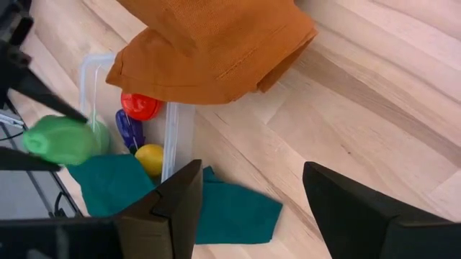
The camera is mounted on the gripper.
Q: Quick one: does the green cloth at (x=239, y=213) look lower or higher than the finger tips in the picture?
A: Lower
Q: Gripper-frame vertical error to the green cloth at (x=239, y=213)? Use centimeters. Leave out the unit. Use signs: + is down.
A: 13.8
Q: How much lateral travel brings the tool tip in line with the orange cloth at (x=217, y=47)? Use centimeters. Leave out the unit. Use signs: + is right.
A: -1.7
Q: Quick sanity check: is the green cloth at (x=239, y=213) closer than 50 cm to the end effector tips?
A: Yes
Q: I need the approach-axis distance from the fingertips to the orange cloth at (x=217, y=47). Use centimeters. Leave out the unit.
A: 1.7
